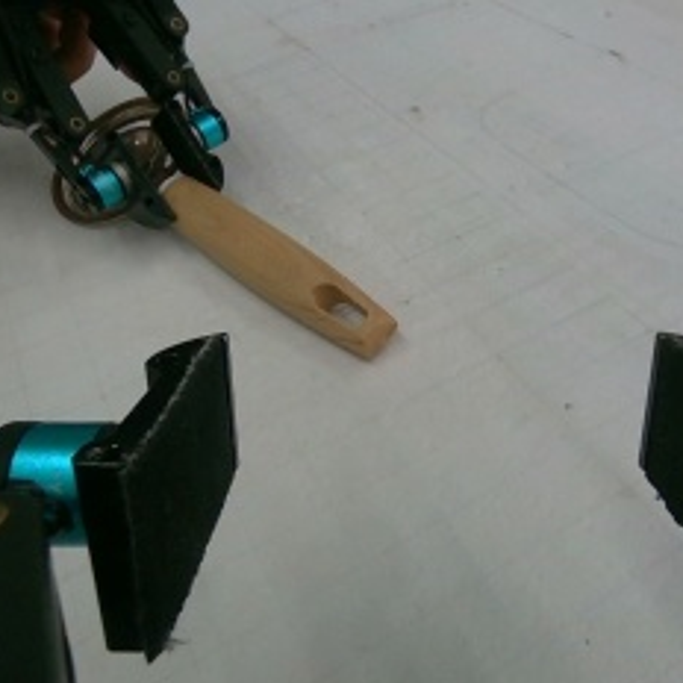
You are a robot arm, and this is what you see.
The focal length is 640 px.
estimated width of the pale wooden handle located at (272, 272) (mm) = 23
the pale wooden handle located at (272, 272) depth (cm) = 23
